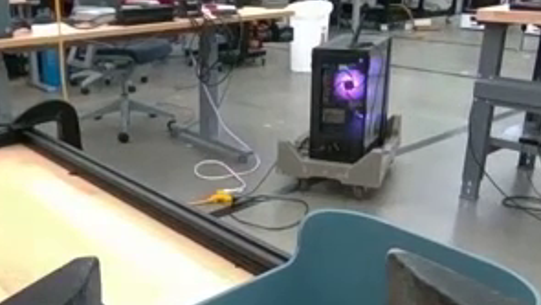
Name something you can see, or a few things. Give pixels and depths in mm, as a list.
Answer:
- teal tray (342, 269): 385 mm

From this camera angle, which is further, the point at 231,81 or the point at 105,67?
the point at 231,81

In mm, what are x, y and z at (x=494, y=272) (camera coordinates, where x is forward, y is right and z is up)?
(323, 113, -63)

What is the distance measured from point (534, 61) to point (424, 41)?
2972 mm

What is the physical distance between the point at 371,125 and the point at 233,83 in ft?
7.786

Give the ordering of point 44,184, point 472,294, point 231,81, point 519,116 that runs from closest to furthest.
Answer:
point 472,294 → point 44,184 → point 519,116 → point 231,81

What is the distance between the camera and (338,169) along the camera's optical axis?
2833 millimetres

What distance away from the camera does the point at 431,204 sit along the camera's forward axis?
2790 mm

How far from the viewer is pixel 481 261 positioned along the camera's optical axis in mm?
326

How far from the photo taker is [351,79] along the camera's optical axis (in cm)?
273.2

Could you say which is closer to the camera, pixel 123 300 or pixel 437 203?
pixel 123 300

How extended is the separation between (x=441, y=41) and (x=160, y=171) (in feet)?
13.216

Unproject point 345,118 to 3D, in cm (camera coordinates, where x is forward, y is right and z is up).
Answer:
(279.7, 32.8, 15.2)

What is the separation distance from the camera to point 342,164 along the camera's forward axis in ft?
9.333

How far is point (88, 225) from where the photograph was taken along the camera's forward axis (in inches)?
21.06

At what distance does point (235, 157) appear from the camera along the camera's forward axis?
11.008ft

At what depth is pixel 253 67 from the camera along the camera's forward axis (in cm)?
557.9

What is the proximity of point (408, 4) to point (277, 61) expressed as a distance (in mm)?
1365
